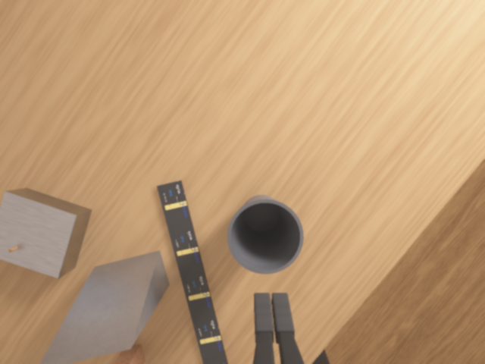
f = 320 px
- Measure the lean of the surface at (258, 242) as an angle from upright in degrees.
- 6°
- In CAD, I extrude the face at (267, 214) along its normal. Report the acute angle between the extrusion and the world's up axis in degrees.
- 0°
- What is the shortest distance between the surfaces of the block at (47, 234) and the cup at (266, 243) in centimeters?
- 17.4 centimeters
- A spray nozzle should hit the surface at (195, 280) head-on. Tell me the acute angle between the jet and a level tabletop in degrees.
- 90°
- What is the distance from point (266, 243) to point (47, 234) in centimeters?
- 23.9 centimeters
